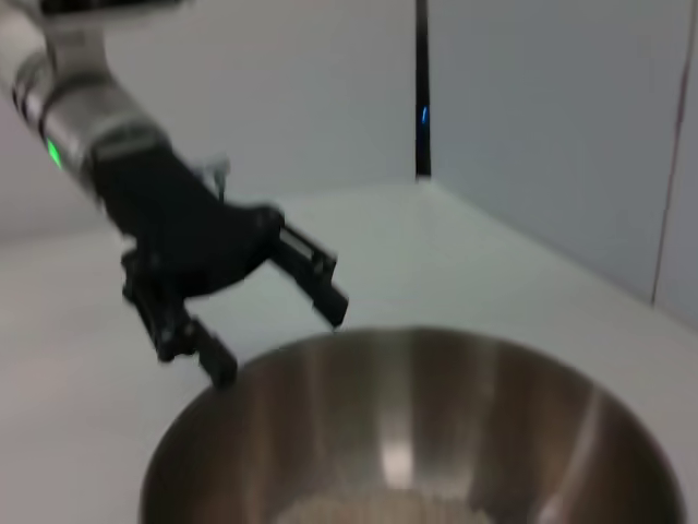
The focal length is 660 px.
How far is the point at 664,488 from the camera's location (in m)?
0.266

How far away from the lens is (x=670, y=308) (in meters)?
0.550

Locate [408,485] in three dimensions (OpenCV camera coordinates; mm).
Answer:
(30, 126, 377)

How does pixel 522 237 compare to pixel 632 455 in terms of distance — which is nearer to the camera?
pixel 632 455

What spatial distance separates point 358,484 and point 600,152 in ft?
1.225

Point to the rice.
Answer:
(371, 508)

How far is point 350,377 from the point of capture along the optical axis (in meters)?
0.383

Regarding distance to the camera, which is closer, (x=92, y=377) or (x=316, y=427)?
(x=316, y=427)

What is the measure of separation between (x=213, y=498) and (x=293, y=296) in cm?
30.7

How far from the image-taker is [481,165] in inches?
30.58

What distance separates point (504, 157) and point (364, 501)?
18.26 inches

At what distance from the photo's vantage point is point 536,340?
0.526 meters

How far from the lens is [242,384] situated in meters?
0.349

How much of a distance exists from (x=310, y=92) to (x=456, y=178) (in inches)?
8.37

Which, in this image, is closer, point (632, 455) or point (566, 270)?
point (632, 455)

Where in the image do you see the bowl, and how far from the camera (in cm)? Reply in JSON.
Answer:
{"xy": [491, 405], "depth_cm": 36.4}

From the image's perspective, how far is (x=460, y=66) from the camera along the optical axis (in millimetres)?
773

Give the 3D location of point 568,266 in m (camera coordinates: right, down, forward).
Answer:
(0.207, 0.003, 0.645)

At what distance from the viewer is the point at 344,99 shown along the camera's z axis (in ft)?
2.755
